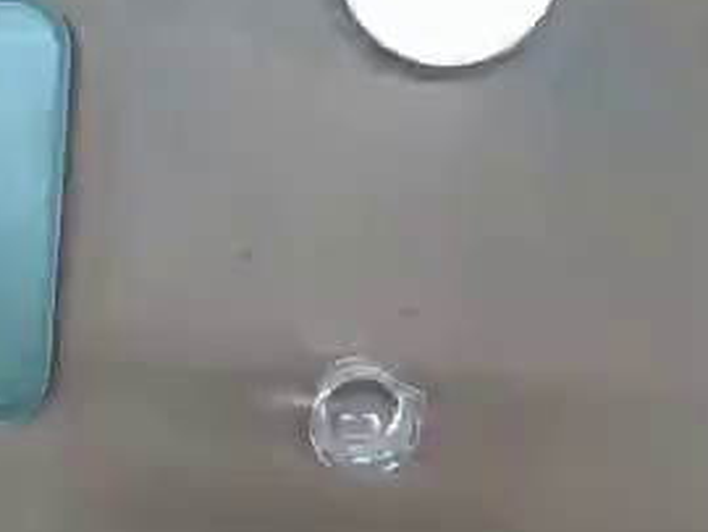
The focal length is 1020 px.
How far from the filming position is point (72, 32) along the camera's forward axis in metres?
0.577

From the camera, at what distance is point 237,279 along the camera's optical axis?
599 millimetres

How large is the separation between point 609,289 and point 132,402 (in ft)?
0.962

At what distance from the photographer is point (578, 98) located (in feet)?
1.976

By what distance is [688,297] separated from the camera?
620mm

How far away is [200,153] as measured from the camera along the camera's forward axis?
589 mm

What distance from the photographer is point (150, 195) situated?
0.590m

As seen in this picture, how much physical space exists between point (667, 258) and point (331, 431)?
22.4 cm

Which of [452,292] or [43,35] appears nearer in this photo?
[43,35]

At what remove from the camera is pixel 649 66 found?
604 millimetres

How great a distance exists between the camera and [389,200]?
601 millimetres

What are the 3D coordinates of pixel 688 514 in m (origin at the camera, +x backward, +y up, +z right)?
(-0.635, -0.155, 0.207)

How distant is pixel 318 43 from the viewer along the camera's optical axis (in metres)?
0.588

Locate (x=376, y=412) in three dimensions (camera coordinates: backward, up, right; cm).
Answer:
(-60.7, -8.8, 1.3)

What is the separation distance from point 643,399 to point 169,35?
13.98 inches

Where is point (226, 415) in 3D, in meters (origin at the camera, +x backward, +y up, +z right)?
(-0.606, -0.091, -0.077)

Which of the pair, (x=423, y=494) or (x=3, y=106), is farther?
(x=423, y=494)

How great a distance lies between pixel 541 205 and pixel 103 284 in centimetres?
26.2

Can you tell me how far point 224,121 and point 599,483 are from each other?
31.6 centimetres

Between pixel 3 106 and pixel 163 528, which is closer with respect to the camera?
pixel 3 106

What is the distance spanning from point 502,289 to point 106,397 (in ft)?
0.805
